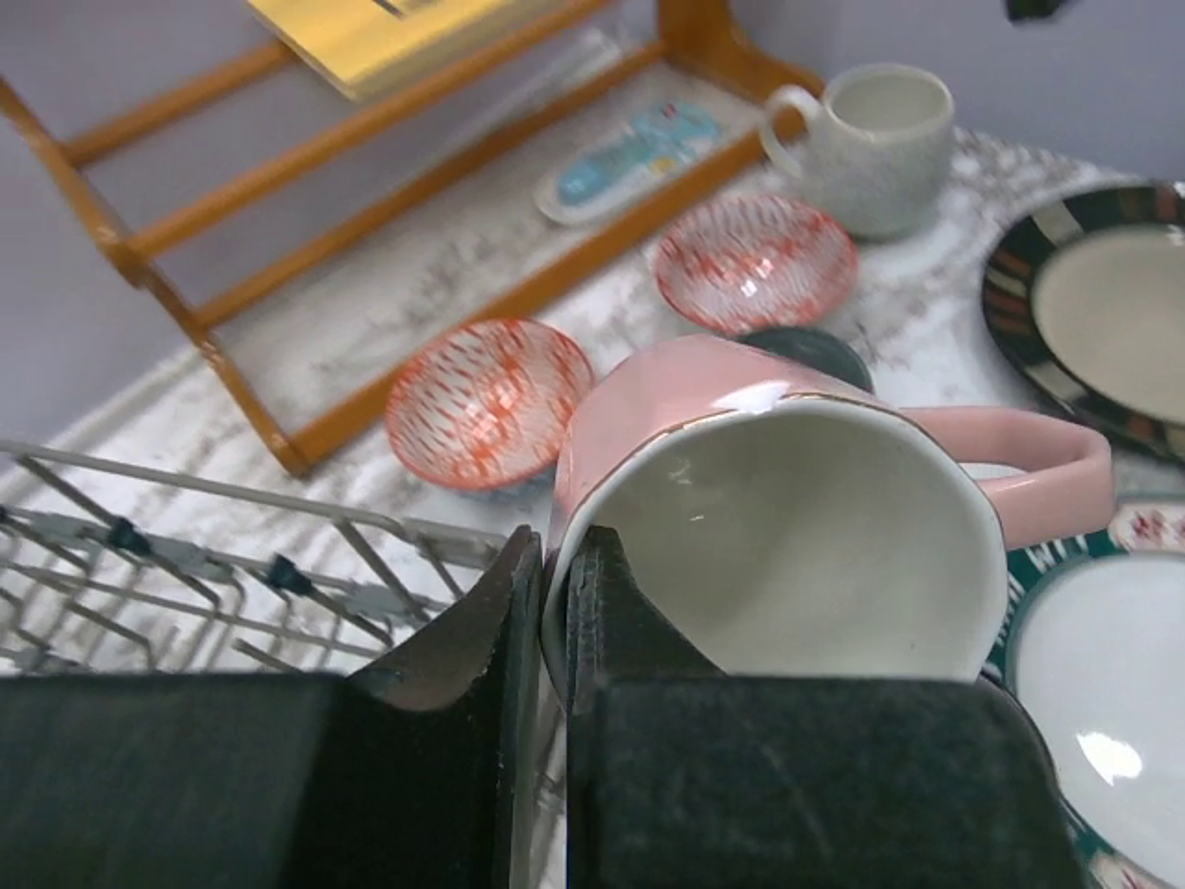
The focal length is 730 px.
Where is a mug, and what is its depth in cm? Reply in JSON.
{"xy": [874, 171], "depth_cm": 45.6}
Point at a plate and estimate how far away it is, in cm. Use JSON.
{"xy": [1084, 300], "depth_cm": 44.3}
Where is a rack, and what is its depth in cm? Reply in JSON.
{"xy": [700, 41], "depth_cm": 62.8}
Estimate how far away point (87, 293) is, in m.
0.487
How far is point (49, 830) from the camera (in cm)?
2.9
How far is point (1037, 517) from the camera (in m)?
0.138
